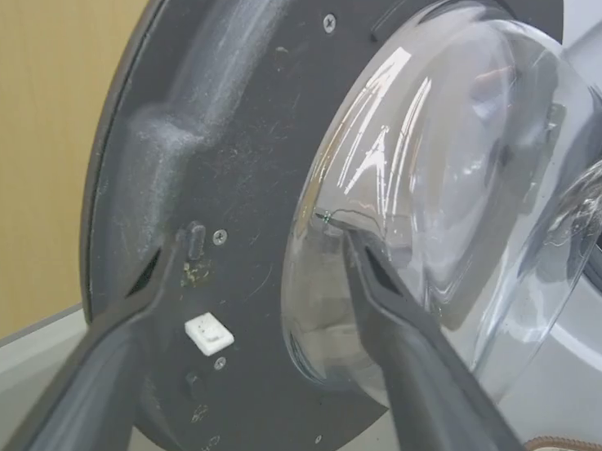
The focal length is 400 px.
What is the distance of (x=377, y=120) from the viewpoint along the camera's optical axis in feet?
0.648

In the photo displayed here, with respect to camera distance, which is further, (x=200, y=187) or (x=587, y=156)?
(x=587, y=156)

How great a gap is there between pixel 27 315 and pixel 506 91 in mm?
816

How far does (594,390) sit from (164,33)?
0.649m

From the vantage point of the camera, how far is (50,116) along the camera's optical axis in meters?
0.621

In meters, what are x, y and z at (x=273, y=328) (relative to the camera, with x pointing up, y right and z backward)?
(-0.055, -0.015, -0.211)

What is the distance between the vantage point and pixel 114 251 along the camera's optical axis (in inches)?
6.21

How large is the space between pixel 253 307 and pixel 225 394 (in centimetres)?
4.7

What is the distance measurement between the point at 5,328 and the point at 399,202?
77.0cm

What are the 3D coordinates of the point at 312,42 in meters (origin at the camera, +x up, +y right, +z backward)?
(0.081, 0.005, -0.174)

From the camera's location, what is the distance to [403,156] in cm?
20.1

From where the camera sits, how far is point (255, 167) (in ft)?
0.576

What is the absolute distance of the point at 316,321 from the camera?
22.0 centimetres

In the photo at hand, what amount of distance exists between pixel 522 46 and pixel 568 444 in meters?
0.526

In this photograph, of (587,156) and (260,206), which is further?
(587,156)

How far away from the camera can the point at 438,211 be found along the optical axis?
220 mm

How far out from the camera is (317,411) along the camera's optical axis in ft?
0.846

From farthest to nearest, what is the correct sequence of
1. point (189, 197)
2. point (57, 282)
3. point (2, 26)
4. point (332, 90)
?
point (57, 282) → point (2, 26) → point (332, 90) → point (189, 197)

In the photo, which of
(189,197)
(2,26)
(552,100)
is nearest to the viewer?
(189,197)

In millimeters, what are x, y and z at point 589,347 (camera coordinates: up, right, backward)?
(-160, 374, -536)

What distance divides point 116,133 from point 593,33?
1.613ft

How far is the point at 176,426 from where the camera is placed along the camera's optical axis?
184 mm

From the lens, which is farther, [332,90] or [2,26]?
[2,26]
